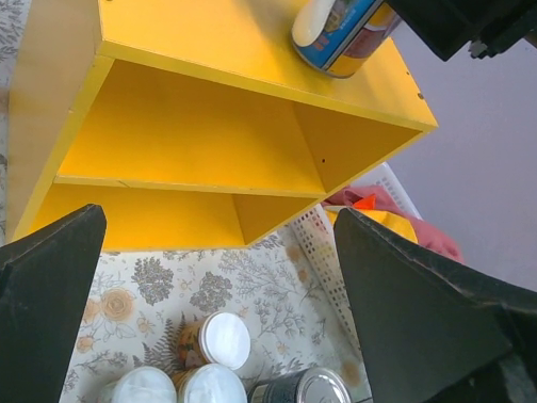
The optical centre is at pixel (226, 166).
How would the fingertips need to move, in meters along the camera axes x right, y down, z forward, to reach the plastic lid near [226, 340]? Give x, y, z.
(0.005, 0.183, 0.326)

